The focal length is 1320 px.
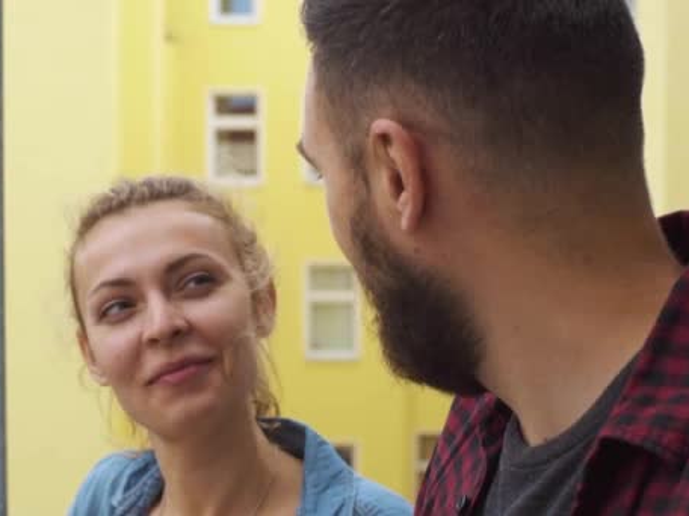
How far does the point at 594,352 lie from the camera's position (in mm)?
699

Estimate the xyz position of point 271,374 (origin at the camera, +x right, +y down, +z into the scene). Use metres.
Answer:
(-0.07, 0.11, 1.19)

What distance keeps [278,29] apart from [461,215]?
8.20m

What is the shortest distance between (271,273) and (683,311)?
514mm

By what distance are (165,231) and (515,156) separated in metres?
0.44

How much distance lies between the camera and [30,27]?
22.5 ft

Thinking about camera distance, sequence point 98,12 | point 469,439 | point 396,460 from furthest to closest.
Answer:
point 396,460 → point 98,12 → point 469,439

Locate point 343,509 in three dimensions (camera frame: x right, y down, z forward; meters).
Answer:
(0.00, 0.20, 1.04)

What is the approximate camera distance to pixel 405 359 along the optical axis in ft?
2.57

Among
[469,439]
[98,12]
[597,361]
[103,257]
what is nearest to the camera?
[597,361]

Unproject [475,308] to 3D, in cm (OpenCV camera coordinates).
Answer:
(7, 3, 74)

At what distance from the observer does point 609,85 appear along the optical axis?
0.72 m

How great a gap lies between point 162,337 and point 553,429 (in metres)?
0.39

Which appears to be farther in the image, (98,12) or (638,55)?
(98,12)

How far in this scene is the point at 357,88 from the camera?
75 cm

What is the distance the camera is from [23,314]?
6072 mm

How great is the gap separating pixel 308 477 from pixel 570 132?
46cm

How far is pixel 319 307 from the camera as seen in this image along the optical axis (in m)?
9.28

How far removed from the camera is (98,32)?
7089 mm

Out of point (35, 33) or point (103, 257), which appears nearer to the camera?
point (103, 257)

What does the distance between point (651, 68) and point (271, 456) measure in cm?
424

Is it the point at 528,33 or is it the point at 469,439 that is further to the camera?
the point at 469,439

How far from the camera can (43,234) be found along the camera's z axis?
6987 millimetres
